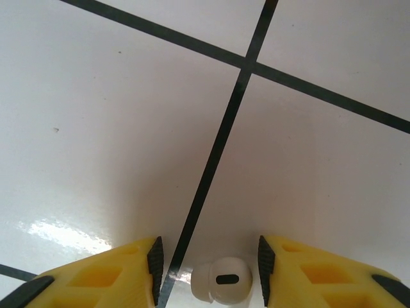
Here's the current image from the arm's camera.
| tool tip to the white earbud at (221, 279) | 1.1 cm |
